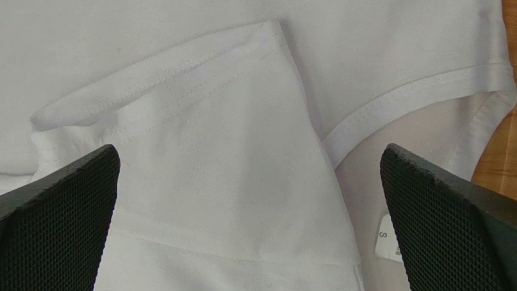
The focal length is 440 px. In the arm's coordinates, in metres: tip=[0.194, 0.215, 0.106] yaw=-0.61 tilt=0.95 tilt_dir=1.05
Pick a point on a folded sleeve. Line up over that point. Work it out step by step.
Folded sleeve: at (223, 114)
Spot straight below the gripper: (276, 143)
Offset right in the image ≈ -0.029 m
Offset up in the image ≈ 0.016 m
Image right, in the arm's axes = (cos(yaw), sin(yaw)) = (cos(-0.61), sin(-0.61)) = (0.820, -0.573)
Image up, in the arm's axes = (-sin(yaw), cos(yaw)) = (0.573, 0.820)
Move = offset right × image right + offset up × image up = -0.029 × (0.820, -0.573) + 0.016 × (0.573, 0.820) = (-0.015, 0.030) m
Goal = tip + move = (0.194, 0.215) + (-0.015, 0.030) = (0.179, 0.245) m
Length of the move = √((-0.015)² + 0.030²) = 0.034 m
Lined up before moving (within 0.02 m)? 0.034 ≥ 0.02, so no
